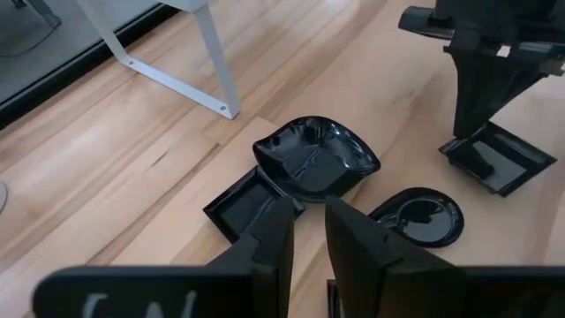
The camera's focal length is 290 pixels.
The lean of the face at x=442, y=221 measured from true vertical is 89 degrees.
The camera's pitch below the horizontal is 56 degrees.
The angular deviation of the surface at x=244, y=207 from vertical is 88 degrees.
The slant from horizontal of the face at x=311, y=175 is 6 degrees.
